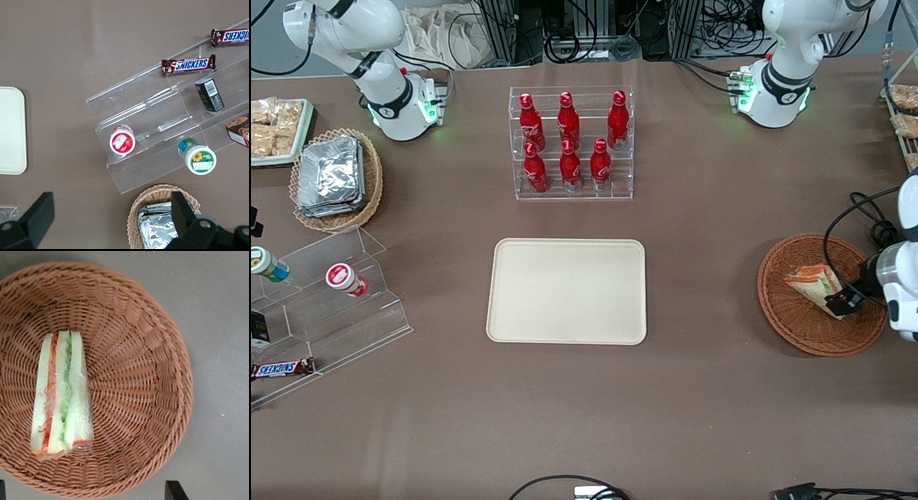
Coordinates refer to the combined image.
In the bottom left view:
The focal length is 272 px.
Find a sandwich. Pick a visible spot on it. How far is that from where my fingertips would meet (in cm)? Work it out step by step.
Where the fingertips would meet: pixel (87, 484), depth ≈ 16.3 cm
Sandwich: pixel (62, 393), depth ≈ 29.0 cm
Ahead = object depth − fingertip depth = 29.0 − 16.3 = 12.7 cm
Right of the fingertips ≈ -3.6 cm
Down from the fingertips ≈ -5.6 cm
Total distance = √(ahead² + right² + down²) = √(12.7² + (-3.6)² + (-5.6)²) = 14.3 cm
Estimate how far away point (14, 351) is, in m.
0.363
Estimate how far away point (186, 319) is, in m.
0.332
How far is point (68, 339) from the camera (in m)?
0.322
